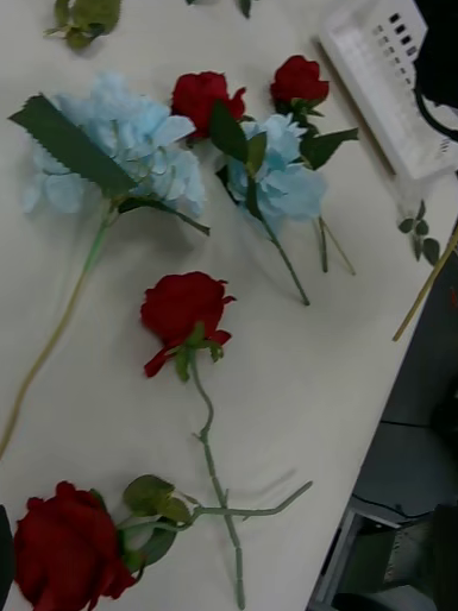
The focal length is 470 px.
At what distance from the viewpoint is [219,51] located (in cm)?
61.3

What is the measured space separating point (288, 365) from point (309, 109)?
1.258ft

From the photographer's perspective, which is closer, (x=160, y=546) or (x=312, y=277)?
(x=160, y=546)

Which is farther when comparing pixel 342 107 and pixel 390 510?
pixel 390 510

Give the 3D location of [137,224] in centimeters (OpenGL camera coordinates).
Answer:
(-9.0, 8.0, -45.2)

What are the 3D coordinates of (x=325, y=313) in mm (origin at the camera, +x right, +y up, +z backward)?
(129, -10, -630)

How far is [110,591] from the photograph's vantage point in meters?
0.314

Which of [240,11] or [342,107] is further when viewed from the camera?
[342,107]

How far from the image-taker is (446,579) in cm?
9.9

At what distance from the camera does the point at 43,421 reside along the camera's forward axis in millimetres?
351

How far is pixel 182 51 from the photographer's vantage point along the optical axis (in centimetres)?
56.0

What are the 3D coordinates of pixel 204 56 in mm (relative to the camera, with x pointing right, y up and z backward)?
(-32, 323, -588)

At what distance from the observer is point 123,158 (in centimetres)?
36.8

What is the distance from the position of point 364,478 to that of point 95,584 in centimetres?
176.7

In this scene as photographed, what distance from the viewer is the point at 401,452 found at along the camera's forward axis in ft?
6.796

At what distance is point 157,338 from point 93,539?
0.611 ft

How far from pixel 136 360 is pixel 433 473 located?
2197 mm

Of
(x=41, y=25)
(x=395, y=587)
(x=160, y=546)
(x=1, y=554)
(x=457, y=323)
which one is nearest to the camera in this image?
(x=1, y=554)

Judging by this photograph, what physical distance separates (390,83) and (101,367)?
932mm

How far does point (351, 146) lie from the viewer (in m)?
0.806

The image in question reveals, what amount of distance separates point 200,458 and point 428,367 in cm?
225.8

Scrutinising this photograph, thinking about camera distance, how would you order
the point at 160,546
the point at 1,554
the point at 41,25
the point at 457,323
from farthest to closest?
the point at 457,323
the point at 41,25
the point at 160,546
the point at 1,554

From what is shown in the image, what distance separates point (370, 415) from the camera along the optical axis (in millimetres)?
644
